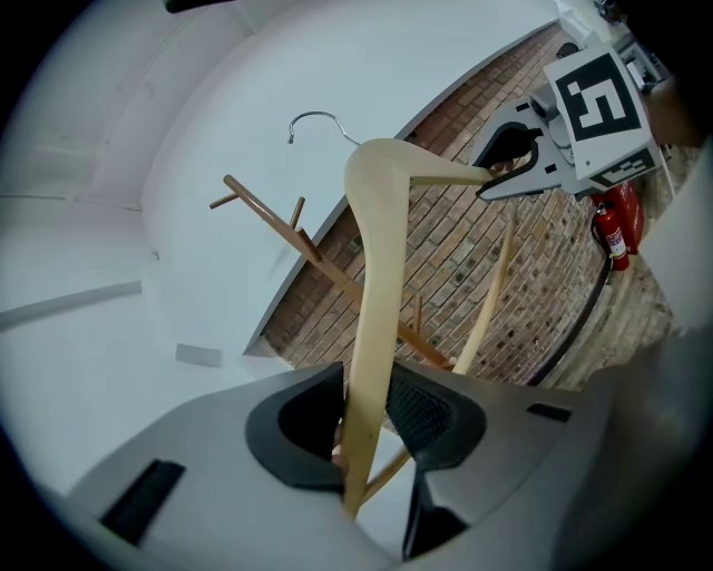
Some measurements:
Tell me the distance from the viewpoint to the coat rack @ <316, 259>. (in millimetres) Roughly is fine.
About 352 millimetres
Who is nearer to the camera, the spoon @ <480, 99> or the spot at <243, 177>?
Not visible
